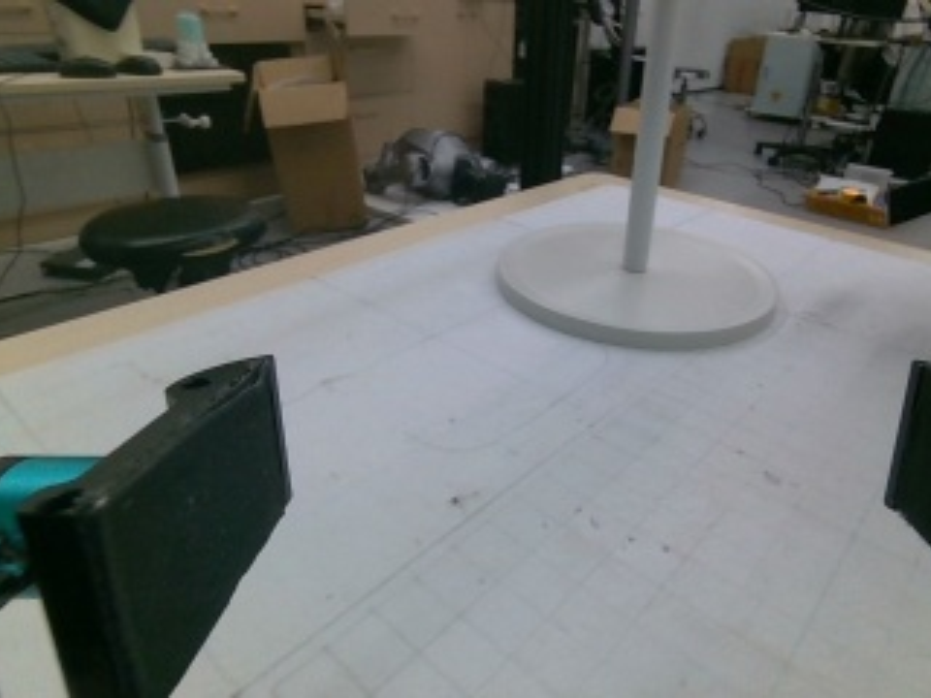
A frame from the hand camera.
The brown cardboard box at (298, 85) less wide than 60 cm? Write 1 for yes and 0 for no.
1
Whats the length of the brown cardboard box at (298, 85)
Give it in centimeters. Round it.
About 66 cm
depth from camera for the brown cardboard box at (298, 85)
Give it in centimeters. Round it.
About 199 cm
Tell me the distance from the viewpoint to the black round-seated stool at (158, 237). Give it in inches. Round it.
About 42 in
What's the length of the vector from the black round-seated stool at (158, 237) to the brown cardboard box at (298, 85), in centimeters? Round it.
About 113 cm
